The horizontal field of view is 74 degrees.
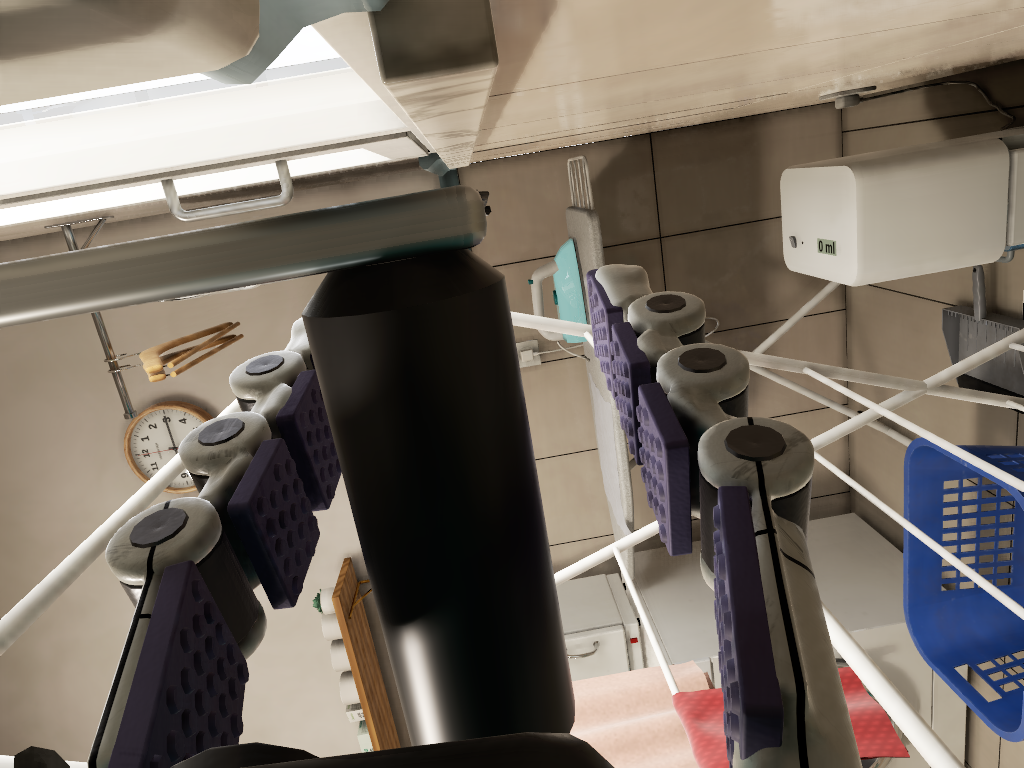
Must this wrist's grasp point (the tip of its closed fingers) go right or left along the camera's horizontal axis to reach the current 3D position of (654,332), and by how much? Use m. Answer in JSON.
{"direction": "right", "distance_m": 0.035}

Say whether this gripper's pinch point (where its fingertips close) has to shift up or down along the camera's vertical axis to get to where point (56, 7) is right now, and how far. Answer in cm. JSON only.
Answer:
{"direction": "up", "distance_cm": 3.0}

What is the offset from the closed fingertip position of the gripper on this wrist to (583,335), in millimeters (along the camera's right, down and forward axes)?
(84, -47, 572)

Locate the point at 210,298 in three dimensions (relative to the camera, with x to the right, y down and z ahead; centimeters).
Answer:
(-91.6, -26.0, 207.1)

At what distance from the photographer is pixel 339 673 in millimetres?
2472

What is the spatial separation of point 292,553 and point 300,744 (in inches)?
112.95

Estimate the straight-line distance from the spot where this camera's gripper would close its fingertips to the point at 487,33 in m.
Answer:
0.107

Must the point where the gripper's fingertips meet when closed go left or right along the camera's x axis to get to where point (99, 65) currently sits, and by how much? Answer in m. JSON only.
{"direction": "left", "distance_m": 0.042}

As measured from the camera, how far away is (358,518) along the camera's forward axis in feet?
0.246

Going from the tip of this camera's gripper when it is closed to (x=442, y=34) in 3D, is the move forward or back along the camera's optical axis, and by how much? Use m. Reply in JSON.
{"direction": "forward", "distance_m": 0.045}

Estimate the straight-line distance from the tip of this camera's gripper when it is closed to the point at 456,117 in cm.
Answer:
21.2

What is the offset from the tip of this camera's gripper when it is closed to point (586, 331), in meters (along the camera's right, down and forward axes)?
(0.087, -0.051, 0.569)

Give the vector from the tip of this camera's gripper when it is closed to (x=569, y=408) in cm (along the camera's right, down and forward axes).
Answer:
(19.8, 8.5, 209.6)

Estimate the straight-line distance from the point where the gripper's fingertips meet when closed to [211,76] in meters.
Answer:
0.109

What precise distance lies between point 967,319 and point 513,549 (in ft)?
6.137

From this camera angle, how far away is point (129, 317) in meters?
2.070

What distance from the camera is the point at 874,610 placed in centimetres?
188.2

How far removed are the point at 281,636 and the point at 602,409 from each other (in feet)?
4.715

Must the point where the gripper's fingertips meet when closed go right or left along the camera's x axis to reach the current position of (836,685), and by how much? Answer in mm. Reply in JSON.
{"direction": "right", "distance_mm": 41}

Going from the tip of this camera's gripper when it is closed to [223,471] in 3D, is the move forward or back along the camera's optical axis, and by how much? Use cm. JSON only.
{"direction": "back", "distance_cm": 4.0}
